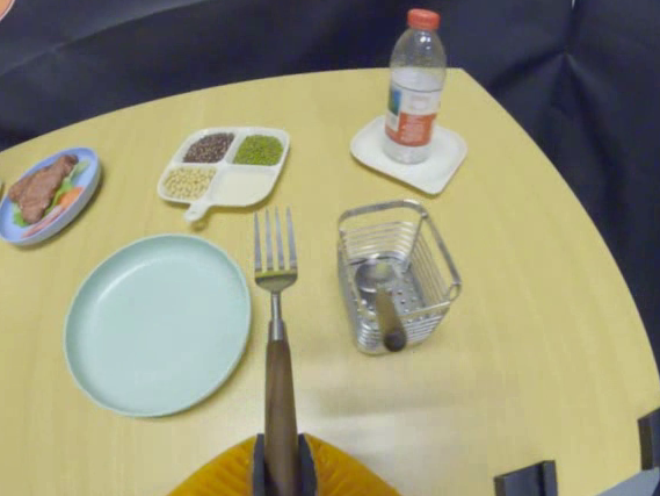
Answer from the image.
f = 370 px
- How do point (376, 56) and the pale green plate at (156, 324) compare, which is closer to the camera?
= pale green plate at (156, 324)
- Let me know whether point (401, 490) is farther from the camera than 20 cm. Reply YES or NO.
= YES
